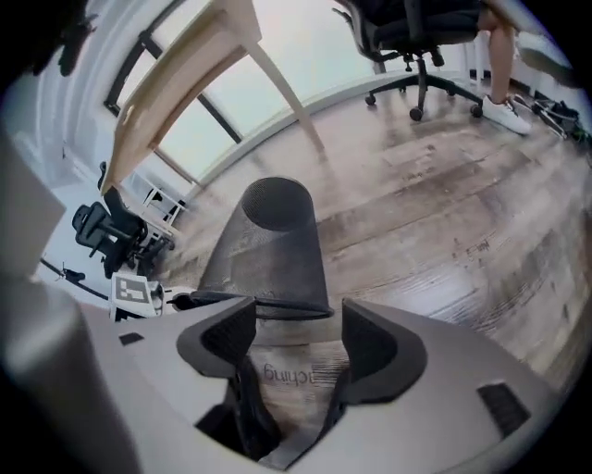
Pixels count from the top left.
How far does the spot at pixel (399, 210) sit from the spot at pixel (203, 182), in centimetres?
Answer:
about 176.1 cm
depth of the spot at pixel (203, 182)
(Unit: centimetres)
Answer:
about 136.2 cm
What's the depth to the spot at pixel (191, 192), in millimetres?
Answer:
about 1422 mm
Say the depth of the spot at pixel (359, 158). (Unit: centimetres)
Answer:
about 46.0 cm
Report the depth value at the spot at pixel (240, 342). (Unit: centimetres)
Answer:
about 6.7 cm
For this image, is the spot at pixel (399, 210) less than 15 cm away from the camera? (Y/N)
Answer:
N
